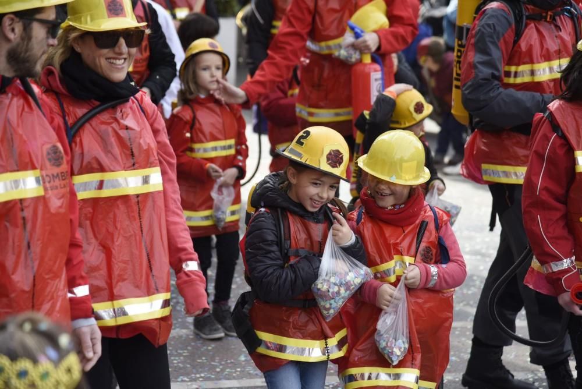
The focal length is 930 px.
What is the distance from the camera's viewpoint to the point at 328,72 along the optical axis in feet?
19.9

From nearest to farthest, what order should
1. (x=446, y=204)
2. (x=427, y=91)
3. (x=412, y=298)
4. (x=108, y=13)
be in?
1. (x=108, y=13)
2. (x=412, y=298)
3. (x=446, y=204)
4. (x=427, y=91)

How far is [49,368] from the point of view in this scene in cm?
187

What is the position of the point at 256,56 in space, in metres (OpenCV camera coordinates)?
(-0.29, -1.17, 7.94)

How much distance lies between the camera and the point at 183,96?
227 inches

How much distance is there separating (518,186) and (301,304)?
1.54m

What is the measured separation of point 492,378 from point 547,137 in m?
1.62

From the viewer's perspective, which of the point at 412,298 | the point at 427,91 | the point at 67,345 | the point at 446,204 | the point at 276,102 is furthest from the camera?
the point at 427,91

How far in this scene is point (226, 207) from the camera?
5.80 m

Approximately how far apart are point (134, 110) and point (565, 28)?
8.25 feet

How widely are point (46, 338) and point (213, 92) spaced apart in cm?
397

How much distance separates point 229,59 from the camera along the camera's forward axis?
6027 mm

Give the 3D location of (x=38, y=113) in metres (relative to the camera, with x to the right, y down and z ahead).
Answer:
(-0.77, -0.25, 2.85)

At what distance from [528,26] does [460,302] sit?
2.44 metres

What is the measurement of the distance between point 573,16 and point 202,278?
103 inches

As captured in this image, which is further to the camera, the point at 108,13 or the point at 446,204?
the point at 446,204

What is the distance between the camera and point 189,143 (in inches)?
226

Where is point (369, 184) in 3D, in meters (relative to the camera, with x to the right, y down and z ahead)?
(0.35, -0.04, 4.09)

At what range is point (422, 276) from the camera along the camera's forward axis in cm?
392

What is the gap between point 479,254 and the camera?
25.3 feet

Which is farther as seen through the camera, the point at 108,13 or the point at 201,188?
the point at 201,188

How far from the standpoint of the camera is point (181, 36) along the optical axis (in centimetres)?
684

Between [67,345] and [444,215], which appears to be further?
[444,215]
